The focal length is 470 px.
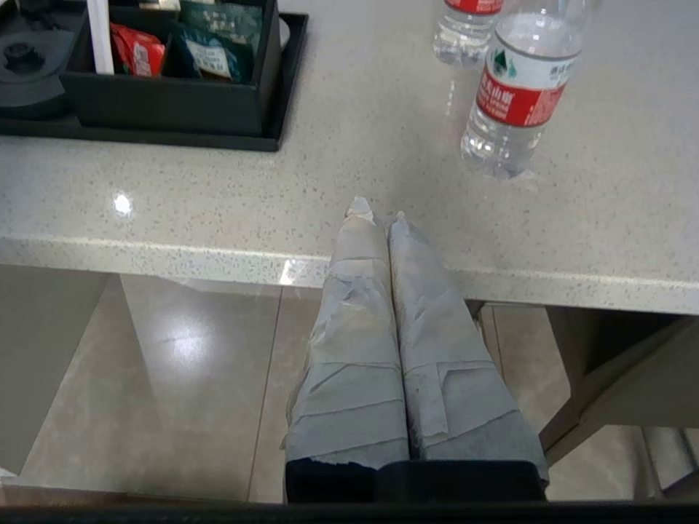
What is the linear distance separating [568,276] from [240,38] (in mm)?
338

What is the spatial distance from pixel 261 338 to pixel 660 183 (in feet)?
3.603

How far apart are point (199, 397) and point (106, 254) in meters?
0.954

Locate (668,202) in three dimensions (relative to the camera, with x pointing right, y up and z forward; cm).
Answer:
(27.6, 5.2, 40.6)

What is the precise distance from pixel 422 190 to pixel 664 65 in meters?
0.370

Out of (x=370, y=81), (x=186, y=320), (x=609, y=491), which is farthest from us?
(x=186, y=320)

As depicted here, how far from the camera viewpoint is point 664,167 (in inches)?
17.06

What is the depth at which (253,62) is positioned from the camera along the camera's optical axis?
411 millimetres

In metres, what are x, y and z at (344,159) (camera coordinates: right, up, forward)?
(-0.005, 0.092, 0.420)

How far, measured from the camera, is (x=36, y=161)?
396mm

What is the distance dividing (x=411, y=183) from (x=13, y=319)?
3.400 feet

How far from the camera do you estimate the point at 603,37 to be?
0.572 metres

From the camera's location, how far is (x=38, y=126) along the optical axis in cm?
40.5

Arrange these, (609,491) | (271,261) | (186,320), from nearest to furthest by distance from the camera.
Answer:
(271,261) → (609,491) → (186,320)

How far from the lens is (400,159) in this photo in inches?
16.72

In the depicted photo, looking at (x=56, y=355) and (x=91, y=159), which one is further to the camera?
(x=56, y=355)

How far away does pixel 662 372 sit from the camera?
0.464 m

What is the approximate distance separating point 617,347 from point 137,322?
122.9cm

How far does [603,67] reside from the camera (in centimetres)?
53.4

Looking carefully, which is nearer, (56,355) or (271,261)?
(271,261)

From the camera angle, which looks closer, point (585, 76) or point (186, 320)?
point (585, 76)

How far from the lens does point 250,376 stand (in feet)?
4.152

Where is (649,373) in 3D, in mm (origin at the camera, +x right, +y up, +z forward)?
(302, -113, 471)
